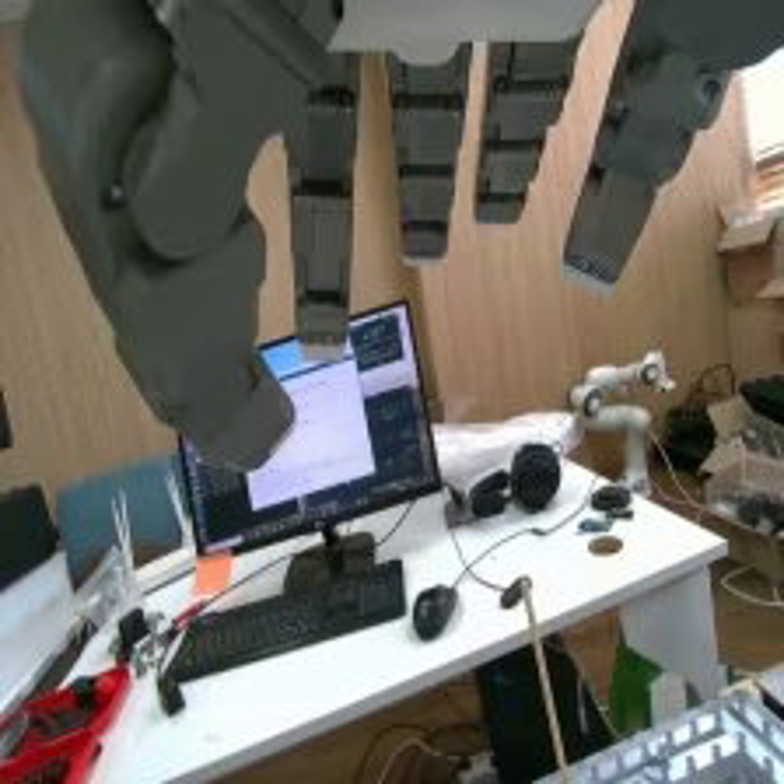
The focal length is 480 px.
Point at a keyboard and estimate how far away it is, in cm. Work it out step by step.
Location: (215, 642)
Opposite edges: (175, 654), (403, 588)
Size in the image = √((403 - 175)² + (654 - 588)²) = 237 px
Physical size ≈ 44.1 cm
Distance = focal length · physical size / size in the image = 480 · 44.1 / 237 = 89.3 cm
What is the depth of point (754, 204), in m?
3.014
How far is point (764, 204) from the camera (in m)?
2.974
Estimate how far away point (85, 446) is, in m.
2.557
